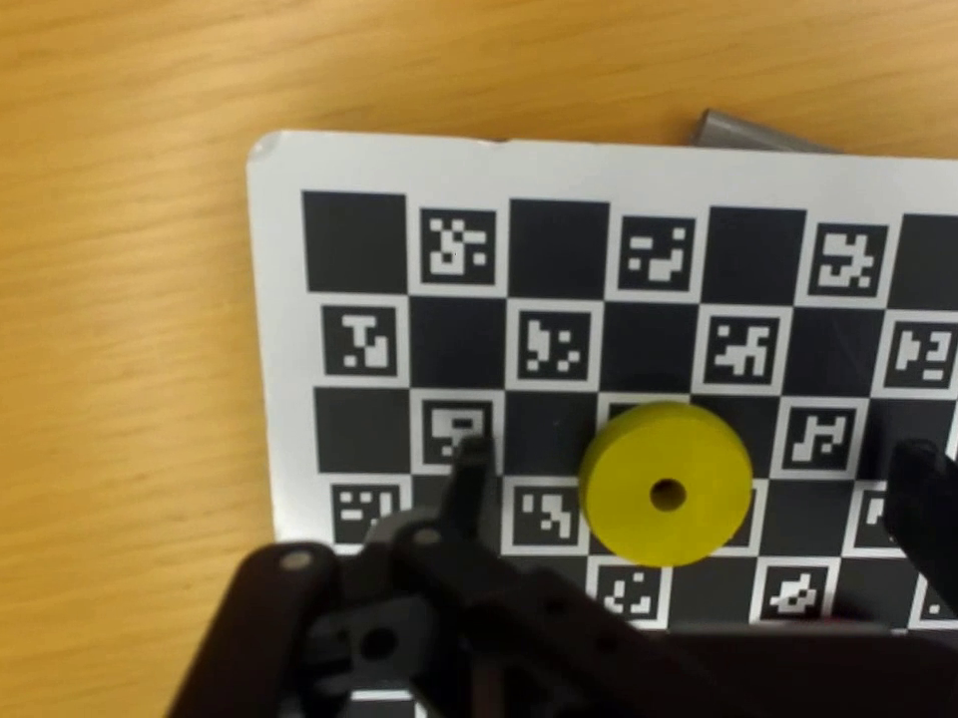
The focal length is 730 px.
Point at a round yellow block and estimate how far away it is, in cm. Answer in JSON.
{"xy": [666, 470], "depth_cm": 15.2}
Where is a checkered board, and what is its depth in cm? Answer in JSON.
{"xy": [515, 287], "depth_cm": 14.9}
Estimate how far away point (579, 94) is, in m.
0.16
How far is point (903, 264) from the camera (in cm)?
15.2
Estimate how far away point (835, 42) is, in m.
0.16
